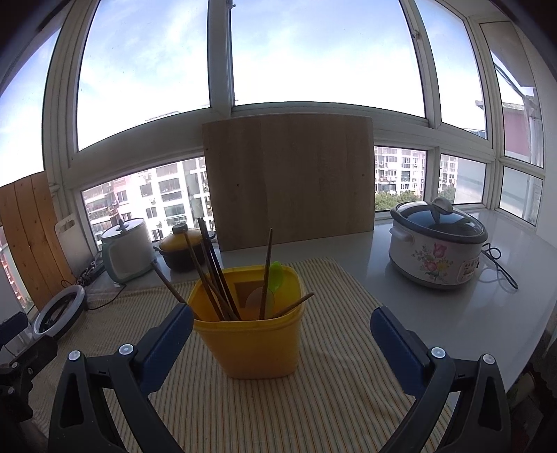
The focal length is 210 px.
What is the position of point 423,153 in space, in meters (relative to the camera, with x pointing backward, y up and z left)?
(-0.780, 0.417, -0.678)

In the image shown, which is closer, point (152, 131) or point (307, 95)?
point (152, 131)

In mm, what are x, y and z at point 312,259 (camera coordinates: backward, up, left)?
(-578, -47, -89)

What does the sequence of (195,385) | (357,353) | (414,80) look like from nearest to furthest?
(195,385) → (357,353) → (414,80)

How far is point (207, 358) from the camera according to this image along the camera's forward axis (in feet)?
1.03

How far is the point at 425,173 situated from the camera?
32.32 inches

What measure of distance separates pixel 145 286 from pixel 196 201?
1.143 ft

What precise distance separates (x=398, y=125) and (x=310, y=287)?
0.70m

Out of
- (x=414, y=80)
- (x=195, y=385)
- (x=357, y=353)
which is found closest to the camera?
(x=195, y=385)

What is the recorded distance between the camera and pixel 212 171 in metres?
0.59

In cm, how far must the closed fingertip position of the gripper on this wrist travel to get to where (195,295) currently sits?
17.7

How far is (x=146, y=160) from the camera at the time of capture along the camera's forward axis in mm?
569

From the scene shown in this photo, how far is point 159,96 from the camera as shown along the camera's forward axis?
511mm

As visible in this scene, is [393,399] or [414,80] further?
[414,80]

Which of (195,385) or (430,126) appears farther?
(430,126)

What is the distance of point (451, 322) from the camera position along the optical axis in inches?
12.28

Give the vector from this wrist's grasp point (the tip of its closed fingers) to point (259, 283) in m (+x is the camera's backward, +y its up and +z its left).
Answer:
(-0.188, -0.025, 0.032)

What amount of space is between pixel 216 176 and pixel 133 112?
0.42m

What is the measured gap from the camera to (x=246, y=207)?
0.65 metres

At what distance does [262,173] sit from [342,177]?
0.26 meters

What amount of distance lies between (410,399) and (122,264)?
73.8cm

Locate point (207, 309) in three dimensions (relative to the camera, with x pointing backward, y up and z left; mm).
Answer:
(-282, -95, 104)

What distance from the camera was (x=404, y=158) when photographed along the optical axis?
782 mm

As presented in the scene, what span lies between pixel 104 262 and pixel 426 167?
131.9cm

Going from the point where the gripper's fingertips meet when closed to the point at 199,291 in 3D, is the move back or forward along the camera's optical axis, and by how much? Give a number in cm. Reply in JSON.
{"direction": "forward", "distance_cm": 14.7}

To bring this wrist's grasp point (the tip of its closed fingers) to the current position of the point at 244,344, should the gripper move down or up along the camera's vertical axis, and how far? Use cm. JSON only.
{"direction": "down", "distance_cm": 8.0}

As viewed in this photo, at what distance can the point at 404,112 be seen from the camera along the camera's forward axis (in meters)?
0.69
